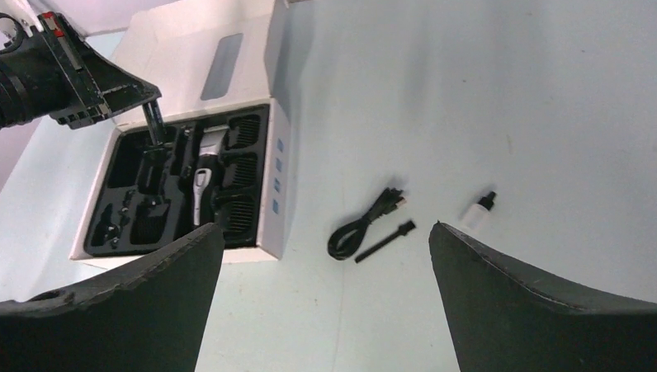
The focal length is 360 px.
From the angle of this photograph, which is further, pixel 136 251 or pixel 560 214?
pixel 136 251

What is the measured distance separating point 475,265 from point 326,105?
44.2 centimetres

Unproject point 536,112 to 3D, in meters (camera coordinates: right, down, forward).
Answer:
(0.251, -0.088, 0.426)

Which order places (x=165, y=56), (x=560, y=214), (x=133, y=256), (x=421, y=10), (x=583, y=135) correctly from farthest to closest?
(x=165, y=56), (x=421, y=10), (x=133, y=256), (x=583, y=135), (x=560, y=214)

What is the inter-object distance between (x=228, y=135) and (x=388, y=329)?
0.321 m

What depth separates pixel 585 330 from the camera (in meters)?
0.060

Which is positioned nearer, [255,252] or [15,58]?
[15,58]

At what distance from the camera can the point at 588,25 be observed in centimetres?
45.9

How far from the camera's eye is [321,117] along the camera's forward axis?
514 millimetres

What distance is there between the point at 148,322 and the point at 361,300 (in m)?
0.325

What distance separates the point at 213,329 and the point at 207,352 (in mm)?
26

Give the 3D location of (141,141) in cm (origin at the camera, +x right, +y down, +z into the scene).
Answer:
(-29.0, -6.9, 54.7)

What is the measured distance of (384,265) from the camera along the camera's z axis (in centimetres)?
39.9

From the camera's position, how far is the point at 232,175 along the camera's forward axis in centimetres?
45.7

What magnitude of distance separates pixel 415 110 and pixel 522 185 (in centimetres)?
16.3

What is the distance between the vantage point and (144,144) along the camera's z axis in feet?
1.810

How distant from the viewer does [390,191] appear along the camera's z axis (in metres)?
0.413

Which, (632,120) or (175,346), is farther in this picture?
(632,120)

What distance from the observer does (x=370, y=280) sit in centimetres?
39.6

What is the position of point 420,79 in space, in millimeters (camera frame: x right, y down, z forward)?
(128, -148, 496)

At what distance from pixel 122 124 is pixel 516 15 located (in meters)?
0.598

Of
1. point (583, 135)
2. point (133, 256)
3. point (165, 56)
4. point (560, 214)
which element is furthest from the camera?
point (165, 56)

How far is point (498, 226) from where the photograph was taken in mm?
382
